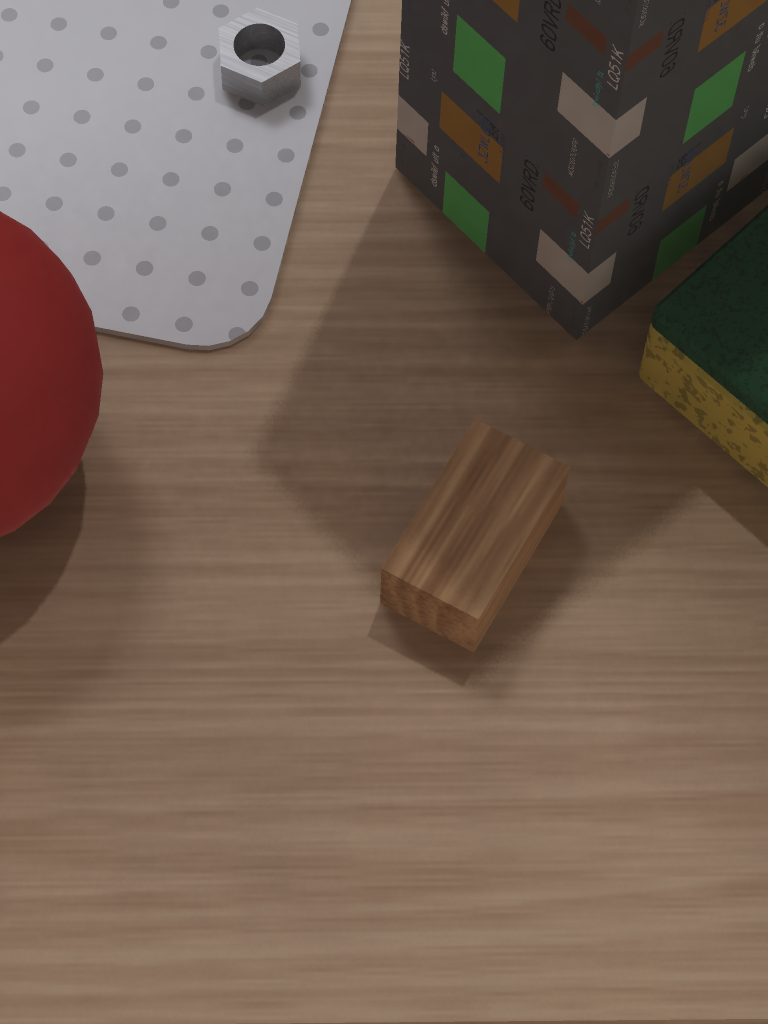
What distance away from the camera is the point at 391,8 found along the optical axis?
614 mm

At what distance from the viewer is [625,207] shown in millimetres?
532

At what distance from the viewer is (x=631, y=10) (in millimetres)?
461

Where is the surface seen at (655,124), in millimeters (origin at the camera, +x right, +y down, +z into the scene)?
(56, -81, 509)

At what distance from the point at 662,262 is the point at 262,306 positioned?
0.310 ft

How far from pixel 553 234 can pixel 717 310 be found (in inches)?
1.59

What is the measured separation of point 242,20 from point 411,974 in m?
0.237

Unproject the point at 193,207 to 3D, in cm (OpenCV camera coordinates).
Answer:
(-4.6, -7.3, 58.5)

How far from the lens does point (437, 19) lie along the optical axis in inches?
20.72

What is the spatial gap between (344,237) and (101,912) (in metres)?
0.173

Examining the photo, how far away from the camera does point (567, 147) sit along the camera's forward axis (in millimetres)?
516

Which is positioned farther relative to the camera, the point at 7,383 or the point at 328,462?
the point at 328,462

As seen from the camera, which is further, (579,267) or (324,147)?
(324,147)

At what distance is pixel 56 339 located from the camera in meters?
0.505

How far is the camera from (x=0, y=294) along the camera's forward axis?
0.499 m

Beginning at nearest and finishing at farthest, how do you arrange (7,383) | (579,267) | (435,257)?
1. (7,383)
2. (579,267)
3. (435,257)

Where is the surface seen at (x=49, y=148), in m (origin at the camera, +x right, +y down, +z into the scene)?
(-0.081, -0.088, 0.592)

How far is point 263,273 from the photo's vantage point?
22.74 inches

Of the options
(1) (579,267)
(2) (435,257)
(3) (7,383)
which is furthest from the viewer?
(2) (435,257)

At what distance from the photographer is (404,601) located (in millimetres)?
536

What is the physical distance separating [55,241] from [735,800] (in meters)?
0.206

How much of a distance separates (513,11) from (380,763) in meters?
0.161

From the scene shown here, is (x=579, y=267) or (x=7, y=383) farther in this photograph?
(x=579, y=267)
